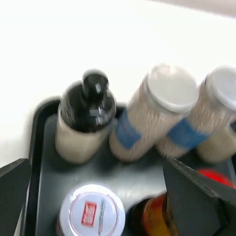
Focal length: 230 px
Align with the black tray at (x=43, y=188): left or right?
Left.
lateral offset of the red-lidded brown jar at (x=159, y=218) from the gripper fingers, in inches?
Right 2.5 in.
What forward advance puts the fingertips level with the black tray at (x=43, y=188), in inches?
2.4 in.
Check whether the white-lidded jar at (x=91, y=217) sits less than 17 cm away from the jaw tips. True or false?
True.
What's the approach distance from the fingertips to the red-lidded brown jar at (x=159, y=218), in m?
0.006 m.
